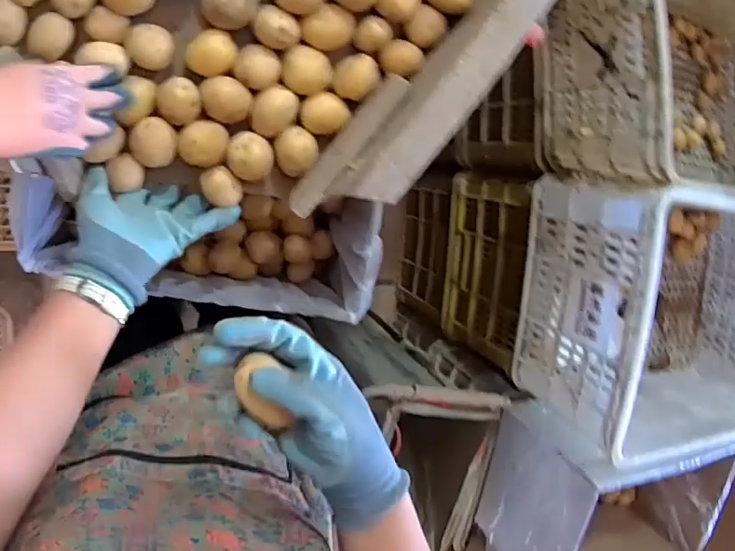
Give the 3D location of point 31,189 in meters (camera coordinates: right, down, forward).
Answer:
(-0.387, -0.105, 0.587)

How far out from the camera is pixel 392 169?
0.49m

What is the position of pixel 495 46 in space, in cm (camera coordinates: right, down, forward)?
(12.5, -19.2, 47.1)

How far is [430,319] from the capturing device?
51.64 inches

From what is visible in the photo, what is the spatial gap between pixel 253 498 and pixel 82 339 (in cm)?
19.7

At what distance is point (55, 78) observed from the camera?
377 millimetres

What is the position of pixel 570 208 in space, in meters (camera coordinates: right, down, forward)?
(0.313, -0.096, 0.826)

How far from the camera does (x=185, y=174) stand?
1.859 feet

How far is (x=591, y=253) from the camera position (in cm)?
77.7

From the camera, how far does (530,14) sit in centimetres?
47.1

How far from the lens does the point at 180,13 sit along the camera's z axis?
494mm

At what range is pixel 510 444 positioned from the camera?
0.92 meters

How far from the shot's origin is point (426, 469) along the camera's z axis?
1.04 metres

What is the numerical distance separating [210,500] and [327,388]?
139mm
